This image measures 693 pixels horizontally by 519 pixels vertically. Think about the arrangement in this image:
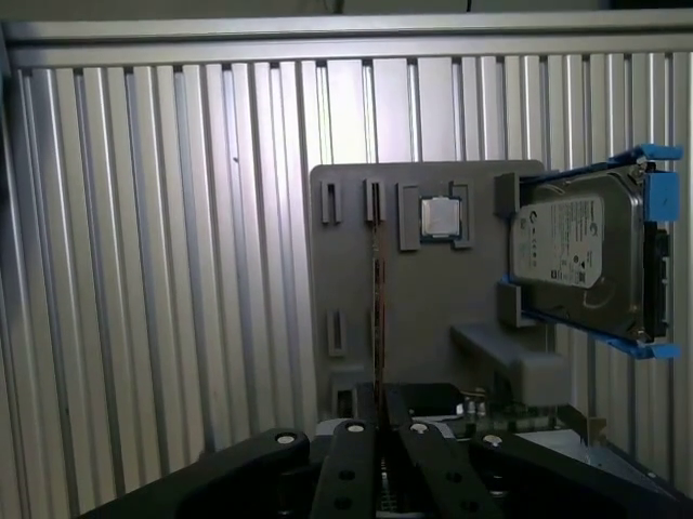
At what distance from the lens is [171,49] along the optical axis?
13.78 inches

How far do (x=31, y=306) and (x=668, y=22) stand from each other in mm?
609

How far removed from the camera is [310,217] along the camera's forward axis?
0.37 metres

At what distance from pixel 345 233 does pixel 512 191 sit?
13.8 cm

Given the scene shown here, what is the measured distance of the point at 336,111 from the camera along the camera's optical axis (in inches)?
14.34

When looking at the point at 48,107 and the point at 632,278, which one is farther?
the point at 48,107

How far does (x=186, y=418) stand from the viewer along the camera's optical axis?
372mm

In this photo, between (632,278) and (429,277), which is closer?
(632,278)

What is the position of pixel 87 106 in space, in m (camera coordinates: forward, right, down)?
(0.349, -0.214, -0.130)

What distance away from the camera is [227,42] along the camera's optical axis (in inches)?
13.93

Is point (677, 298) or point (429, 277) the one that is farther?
point (677, 298)

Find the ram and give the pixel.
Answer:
(378, 304)

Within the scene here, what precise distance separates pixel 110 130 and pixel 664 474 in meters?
0.60

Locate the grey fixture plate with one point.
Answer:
(422,293)

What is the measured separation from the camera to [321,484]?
84 mm

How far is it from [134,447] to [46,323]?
0.13m

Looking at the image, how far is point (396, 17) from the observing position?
36.1cm

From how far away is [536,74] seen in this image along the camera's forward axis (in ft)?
1.23

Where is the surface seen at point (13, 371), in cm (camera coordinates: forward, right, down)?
(35.8, -28.3, 9.1)
